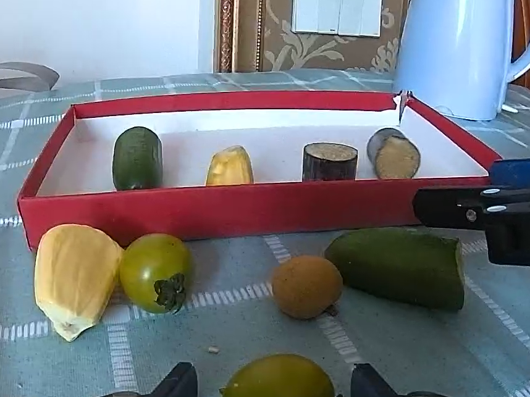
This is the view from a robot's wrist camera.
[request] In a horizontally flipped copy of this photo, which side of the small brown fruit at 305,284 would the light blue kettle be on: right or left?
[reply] Left
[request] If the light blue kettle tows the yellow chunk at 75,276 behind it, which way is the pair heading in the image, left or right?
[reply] Right
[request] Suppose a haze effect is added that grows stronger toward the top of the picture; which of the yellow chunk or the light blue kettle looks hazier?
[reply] The light blue kettle
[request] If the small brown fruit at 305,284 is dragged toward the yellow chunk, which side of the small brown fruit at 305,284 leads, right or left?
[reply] Left
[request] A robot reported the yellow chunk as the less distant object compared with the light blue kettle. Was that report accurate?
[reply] Yes
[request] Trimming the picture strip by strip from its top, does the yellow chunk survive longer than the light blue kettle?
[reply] Yes
